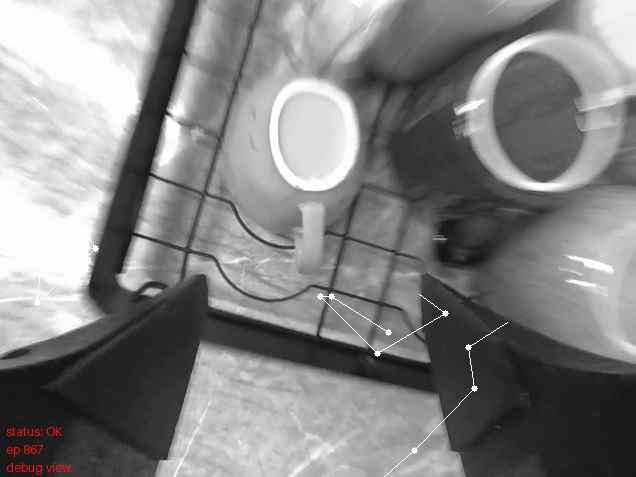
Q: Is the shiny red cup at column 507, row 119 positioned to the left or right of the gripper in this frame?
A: Right
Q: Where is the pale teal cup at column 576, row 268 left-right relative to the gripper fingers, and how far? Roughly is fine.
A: Right by 5 inches
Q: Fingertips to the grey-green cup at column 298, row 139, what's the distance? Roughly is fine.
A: 3 inches
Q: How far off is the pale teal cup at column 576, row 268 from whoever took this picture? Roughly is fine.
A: 8 inches
